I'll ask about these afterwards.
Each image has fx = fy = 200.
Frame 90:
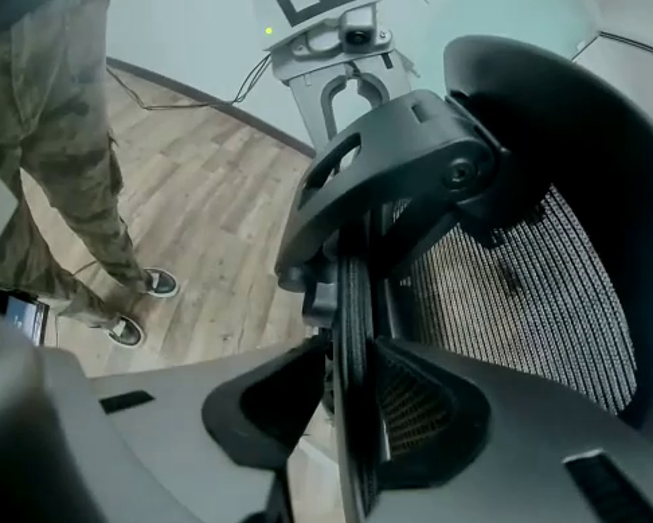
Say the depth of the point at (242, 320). 905mm.
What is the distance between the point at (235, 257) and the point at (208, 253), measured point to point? 134mm.
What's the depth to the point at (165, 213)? 894mm.
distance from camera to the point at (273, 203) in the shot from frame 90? 1256mm.
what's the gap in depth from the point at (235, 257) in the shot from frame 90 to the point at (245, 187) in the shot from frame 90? 194mm.
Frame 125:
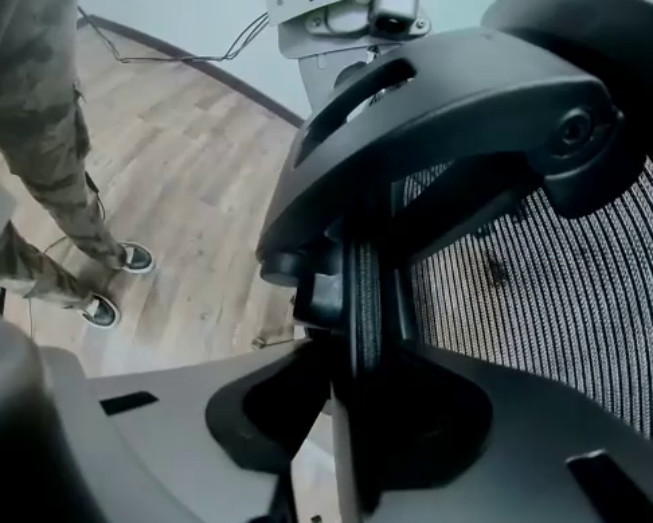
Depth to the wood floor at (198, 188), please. 906mm.
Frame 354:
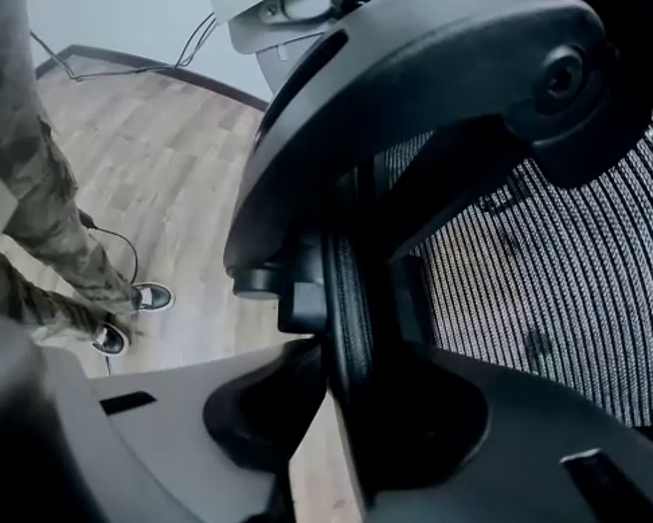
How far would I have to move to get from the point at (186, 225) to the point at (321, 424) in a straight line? 1112mm.
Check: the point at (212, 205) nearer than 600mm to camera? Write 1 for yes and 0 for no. 0
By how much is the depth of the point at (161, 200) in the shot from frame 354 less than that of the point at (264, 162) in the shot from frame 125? 375mm.
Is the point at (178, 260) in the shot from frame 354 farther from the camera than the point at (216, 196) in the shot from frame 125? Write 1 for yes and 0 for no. 0
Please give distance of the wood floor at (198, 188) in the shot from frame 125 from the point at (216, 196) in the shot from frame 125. 104mm.
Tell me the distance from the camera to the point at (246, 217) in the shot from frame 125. 1027mm.
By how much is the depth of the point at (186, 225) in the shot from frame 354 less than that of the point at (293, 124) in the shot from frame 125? 604mm.
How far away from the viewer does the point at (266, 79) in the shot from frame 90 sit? 1204mm.
